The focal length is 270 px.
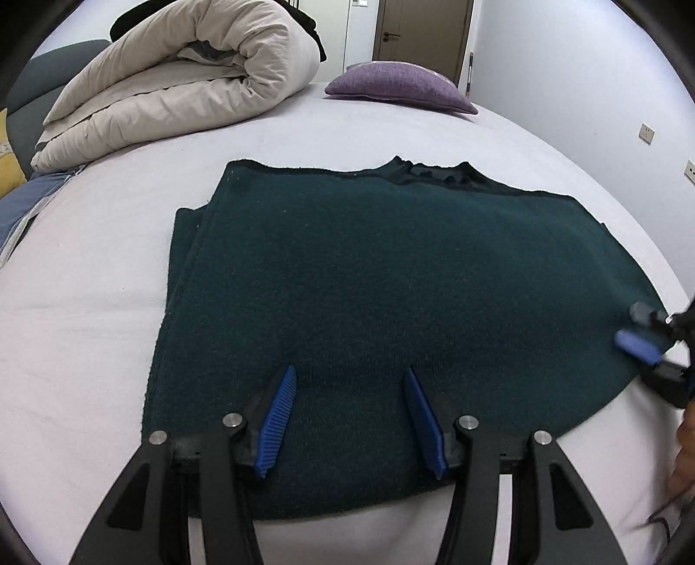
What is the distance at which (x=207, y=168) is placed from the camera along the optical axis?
0.877 ft

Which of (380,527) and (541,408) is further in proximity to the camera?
(541,408)

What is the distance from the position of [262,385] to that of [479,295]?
0.123 metres

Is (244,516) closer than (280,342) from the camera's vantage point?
Yes

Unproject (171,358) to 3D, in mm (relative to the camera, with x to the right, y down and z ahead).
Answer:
(-84, 28, 104)

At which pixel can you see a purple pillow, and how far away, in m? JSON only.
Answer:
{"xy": [400, 87], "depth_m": 0.531}

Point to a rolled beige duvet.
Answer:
(182, 82)

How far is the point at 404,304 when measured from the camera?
0.133 m

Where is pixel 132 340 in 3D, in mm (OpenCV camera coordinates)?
(-135, 25, 125)

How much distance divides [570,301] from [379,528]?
185mm

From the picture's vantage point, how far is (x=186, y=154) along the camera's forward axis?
1.010ft

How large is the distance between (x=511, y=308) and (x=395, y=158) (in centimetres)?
22.2

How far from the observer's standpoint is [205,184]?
0.789 ft

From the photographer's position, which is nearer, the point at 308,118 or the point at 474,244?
the point at 474,244

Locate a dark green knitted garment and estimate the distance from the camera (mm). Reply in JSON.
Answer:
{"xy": [391, 283], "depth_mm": 140}

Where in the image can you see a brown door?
(423, 31)

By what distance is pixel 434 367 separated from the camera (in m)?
0.116

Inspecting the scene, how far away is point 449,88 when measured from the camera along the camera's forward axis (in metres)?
0.526

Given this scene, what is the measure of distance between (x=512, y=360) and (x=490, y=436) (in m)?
0.068

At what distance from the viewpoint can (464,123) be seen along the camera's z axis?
520 mm

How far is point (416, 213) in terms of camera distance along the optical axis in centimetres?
17.8
